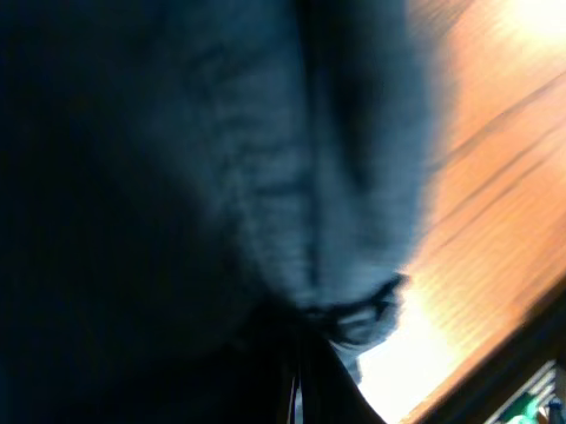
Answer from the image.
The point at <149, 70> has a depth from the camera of 0.07 m.
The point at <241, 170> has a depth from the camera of 0.09 m.
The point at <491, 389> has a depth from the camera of 0.20 m.
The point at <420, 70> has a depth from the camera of 0.09 m.
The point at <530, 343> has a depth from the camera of 0.20 m.
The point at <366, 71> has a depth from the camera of 0.09 m.
